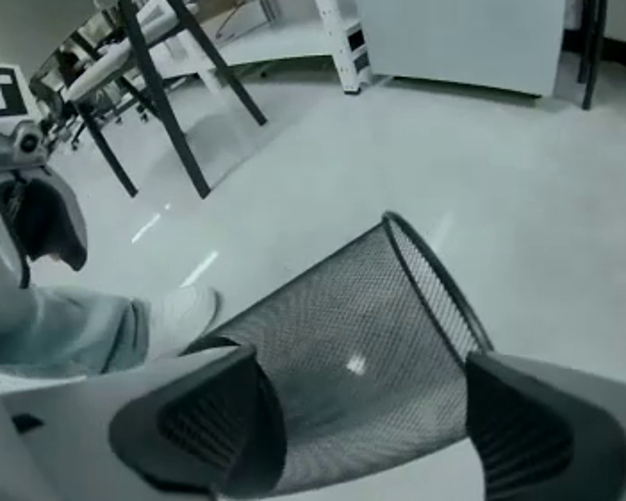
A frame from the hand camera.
Q1. What's the distance to the spot at (377, 118) from the camera position? In centimetres, please. Answer in JSON.
A1. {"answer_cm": 66.3}

Q2. Does the gap between the lens and the spot at (416, 9) exceed 80 cm? Answer in JSON.
A2. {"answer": false}

Q3. Judging from the image, how far is the spot at (377, 118) from the spot at (214, 98)? In centimetres, please. Answer in JSON.
A3. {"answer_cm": 99.3}

